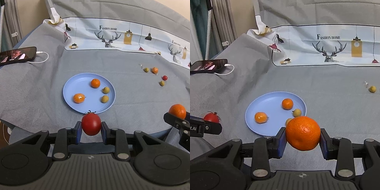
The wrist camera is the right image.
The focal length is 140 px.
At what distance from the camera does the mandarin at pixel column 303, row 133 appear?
Roughly 12.0 centimetres from the viewpoint.
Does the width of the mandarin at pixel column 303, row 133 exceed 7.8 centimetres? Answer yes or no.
No
